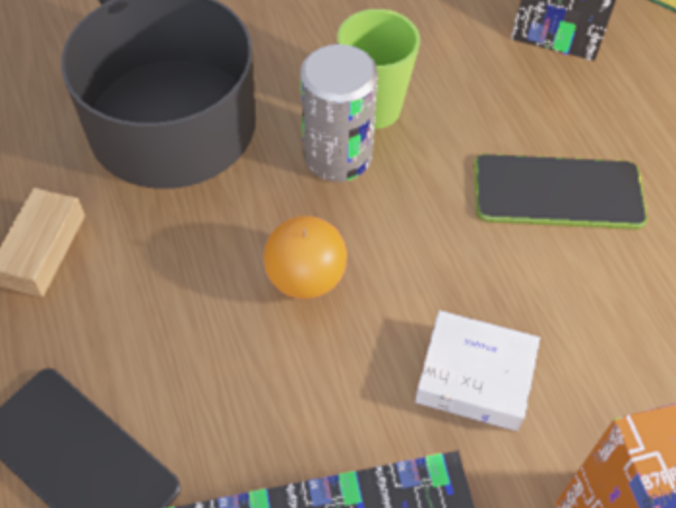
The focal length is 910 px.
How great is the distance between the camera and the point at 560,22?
0.915 meters

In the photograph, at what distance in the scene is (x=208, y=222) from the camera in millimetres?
831

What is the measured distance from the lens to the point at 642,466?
1.772 ft

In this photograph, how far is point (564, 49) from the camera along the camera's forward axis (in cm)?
94.3

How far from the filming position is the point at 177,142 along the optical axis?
0.792 m

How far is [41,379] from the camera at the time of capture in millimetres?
741

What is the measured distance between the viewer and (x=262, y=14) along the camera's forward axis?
38.33 inches

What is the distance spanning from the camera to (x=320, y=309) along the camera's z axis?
2.577 ft

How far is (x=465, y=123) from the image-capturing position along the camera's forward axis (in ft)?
2.943
